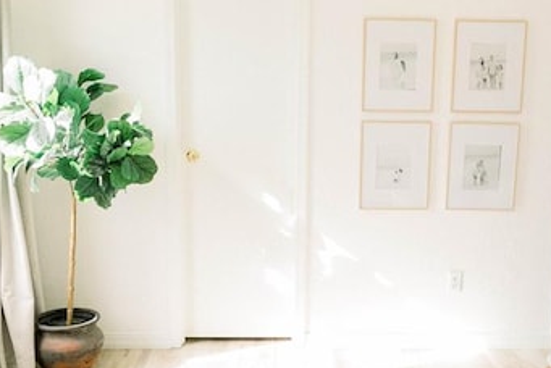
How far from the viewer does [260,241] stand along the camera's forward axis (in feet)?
12.9

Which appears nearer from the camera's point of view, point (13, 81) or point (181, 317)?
point (13, 81)

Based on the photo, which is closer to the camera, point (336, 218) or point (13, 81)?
point (13, 81)

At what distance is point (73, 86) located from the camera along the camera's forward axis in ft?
10.7

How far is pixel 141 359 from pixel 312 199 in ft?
4.00

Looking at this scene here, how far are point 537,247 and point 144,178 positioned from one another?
2.10m

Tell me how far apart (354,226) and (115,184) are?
129 cm

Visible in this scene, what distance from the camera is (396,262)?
3899mm

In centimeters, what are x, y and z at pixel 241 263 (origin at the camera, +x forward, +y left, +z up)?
(397, 18, -44)

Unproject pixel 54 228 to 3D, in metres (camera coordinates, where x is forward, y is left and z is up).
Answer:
(3.86, 1.15, -0.23)

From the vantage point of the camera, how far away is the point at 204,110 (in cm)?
384

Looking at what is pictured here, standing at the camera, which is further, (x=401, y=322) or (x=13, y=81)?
(x=401, y=322)

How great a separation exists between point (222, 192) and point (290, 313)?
766 mm

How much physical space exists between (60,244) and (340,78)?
5.57 feet

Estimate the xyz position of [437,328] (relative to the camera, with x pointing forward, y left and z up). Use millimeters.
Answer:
(3951, -887, -794)

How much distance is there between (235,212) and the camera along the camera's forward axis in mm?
3916

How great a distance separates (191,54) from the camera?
12.5 feet

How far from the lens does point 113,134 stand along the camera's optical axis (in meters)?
3.32

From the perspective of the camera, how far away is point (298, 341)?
157 inches

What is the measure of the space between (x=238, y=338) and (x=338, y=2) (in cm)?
188

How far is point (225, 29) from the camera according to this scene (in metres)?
3.78
